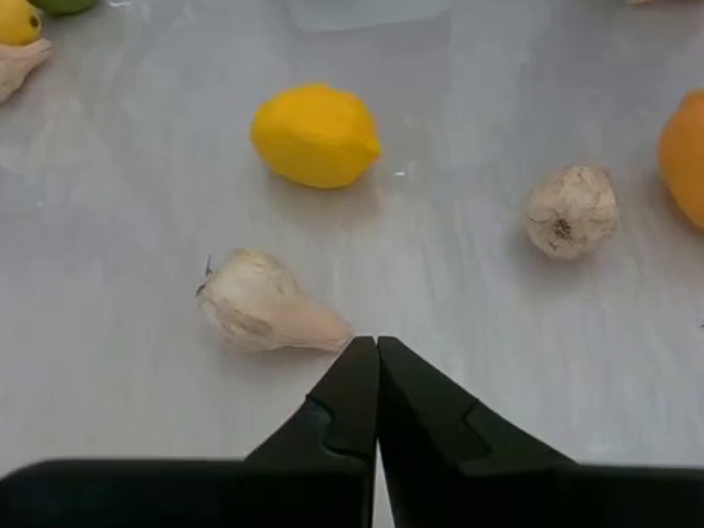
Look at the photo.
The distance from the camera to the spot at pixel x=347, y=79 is 0.317 metres.
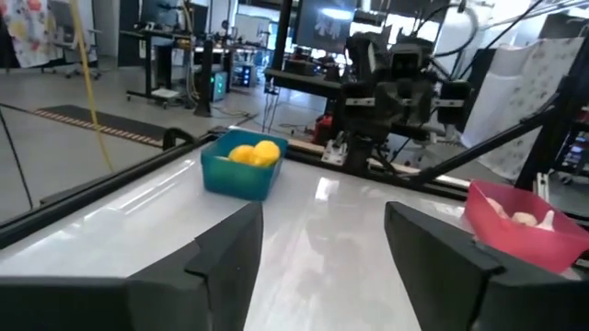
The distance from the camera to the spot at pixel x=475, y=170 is 3.779 metres.
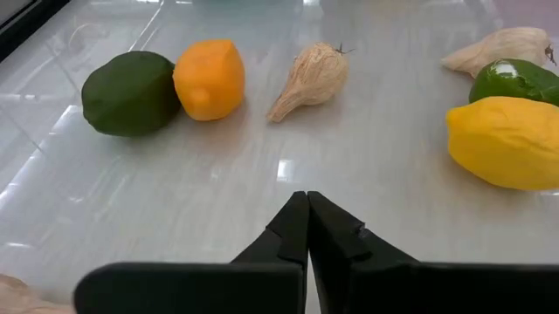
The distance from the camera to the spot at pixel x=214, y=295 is 0.036 metres.
